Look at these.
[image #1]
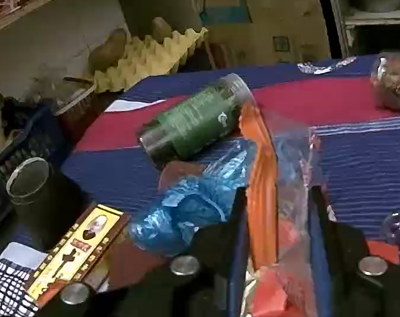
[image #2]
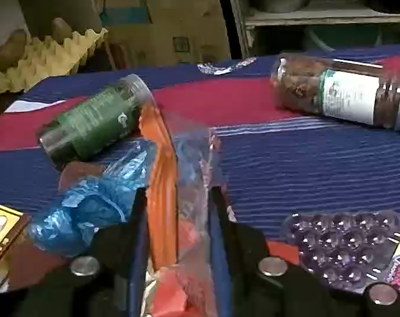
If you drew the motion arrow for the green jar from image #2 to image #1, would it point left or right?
right
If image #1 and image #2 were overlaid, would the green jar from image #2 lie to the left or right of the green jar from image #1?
left
